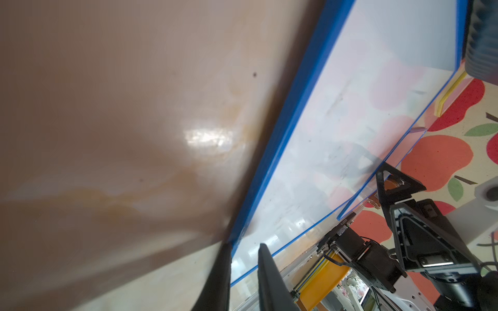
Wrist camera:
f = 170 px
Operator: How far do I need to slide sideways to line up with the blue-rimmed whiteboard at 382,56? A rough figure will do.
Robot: Right: 2 inches
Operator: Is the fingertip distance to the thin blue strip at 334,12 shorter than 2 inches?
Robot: No
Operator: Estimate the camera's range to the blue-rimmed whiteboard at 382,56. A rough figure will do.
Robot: About 3 inches
